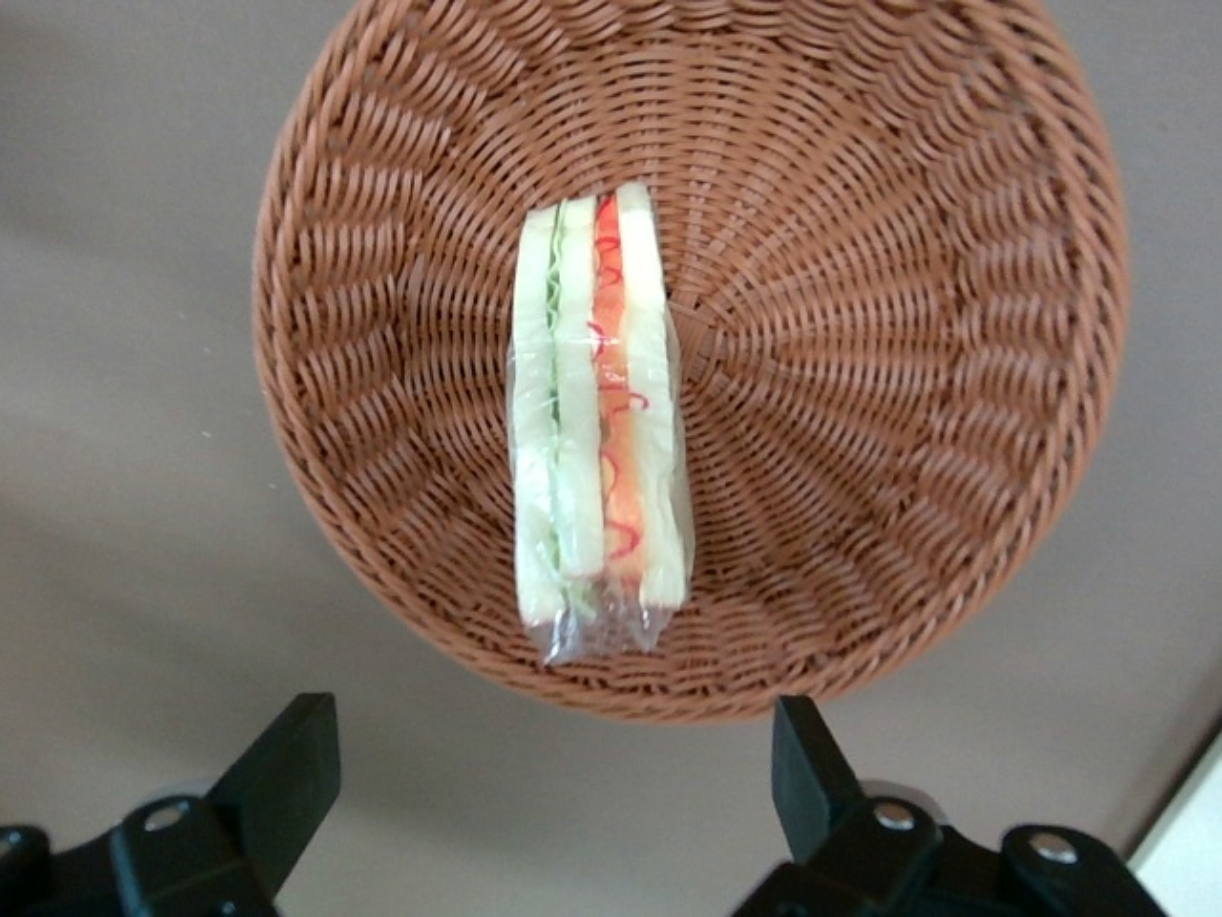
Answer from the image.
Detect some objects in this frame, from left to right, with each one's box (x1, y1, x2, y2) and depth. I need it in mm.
1. brown wicker basket: [254, 0, 1128, 720], 270 mm
2. wrapped sandwich: [510, 183, 693, 663], 208 mm

